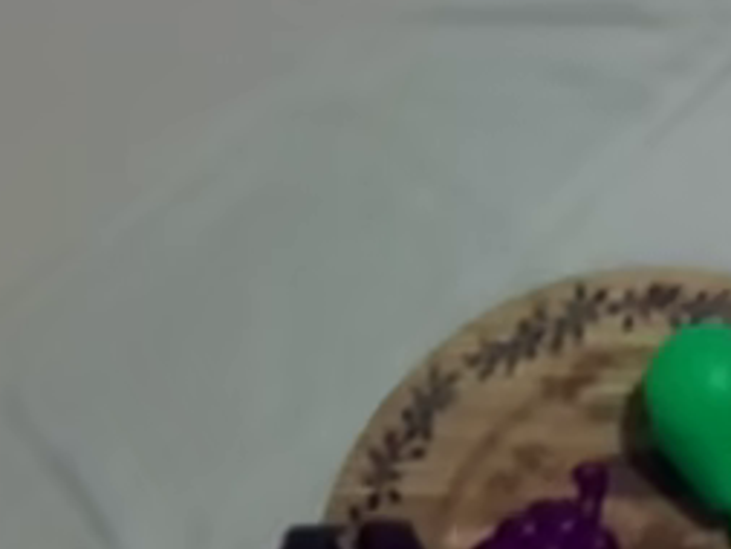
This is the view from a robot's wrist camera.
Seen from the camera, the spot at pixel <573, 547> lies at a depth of 18 inches.
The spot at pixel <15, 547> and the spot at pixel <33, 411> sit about 3 inches from each other.
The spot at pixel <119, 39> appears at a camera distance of 24 inches.
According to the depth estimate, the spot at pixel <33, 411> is 24 inches from the camera.
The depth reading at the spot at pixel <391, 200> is 25 inches.
